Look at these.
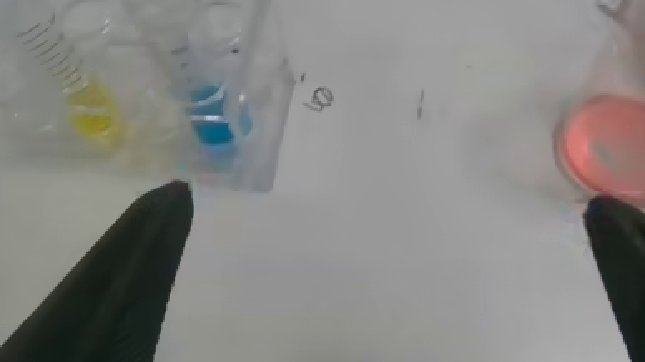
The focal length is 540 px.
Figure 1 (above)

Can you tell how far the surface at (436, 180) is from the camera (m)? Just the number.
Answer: 0.310
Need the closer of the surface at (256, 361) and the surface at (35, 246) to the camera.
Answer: surface at (256, 361)
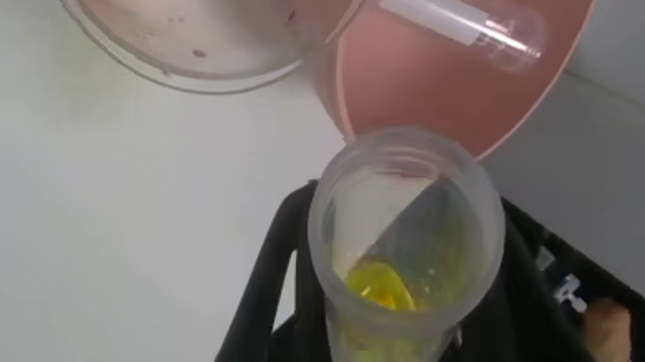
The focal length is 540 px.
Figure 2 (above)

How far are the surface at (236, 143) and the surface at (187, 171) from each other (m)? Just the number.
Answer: 0.028
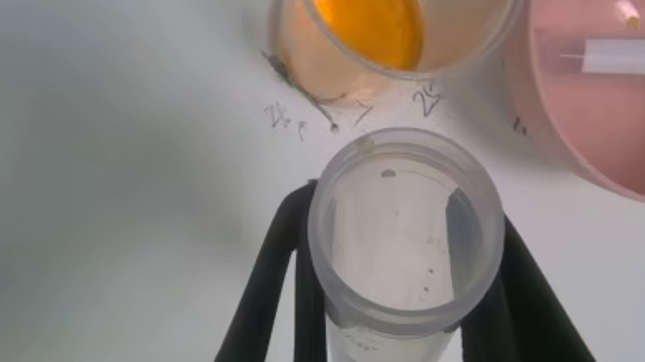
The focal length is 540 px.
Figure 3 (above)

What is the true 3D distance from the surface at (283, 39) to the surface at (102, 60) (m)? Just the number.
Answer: 0.087
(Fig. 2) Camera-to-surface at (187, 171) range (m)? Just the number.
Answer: 0.267
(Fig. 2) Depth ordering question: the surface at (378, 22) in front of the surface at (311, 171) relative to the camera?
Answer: yes
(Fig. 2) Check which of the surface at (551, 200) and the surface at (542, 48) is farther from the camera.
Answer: surface at (551, 200)
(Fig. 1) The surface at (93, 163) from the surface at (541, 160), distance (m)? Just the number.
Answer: 0.270
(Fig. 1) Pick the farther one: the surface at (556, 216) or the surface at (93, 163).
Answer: surface at (93, 163)
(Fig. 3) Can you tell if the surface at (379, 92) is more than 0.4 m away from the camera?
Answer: no
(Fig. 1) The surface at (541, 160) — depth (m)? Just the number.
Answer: 0.309
